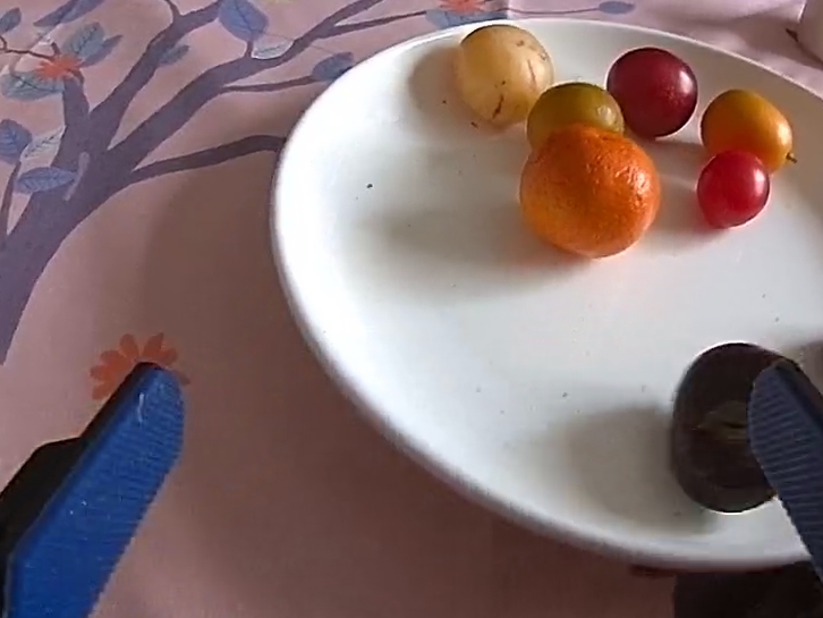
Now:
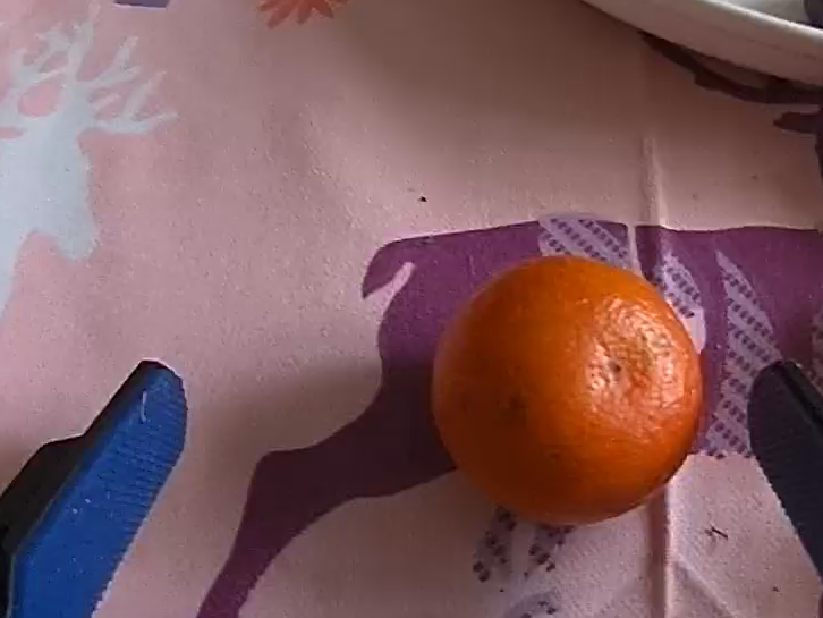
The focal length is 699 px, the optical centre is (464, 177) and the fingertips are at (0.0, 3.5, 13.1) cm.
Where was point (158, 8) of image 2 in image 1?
out of view
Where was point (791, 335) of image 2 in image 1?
out of view
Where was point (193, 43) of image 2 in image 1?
[28, 425]
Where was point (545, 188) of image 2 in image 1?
out of view
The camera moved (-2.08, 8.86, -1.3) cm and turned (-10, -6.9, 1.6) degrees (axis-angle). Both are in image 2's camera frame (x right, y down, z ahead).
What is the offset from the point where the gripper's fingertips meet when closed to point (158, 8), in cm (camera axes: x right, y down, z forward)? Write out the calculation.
Match in image 1: out of view, so can't triangulate
Depth by eye ≈ 21.9 cm
Right of the camera ≈ -10.5 cm
Down from the camera ≈ -5.8 cm
From the fingertips = (right, down, depth) − fingertips = (-10.5, -5.8, 21.9) − (0.0, 3.5, 13.1) = (-10.5, -9.3, 8.8) cm
Between the fingers? no
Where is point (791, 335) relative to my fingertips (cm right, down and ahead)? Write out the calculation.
Match in image 1: out of view, so can't triangulate
Depth by eye ≈ 14.1 cm
Right of the camera ≈ 7.3 cm
Down from the camera ≈ 3.5 cm
From the fingertips = (right, down, depth) − fingertips = (7.3, 3.5, 14.1) − (0.0, 3.5, 13.1) = (7.3, 0.0, 1.0) cm
Between the fingers? no
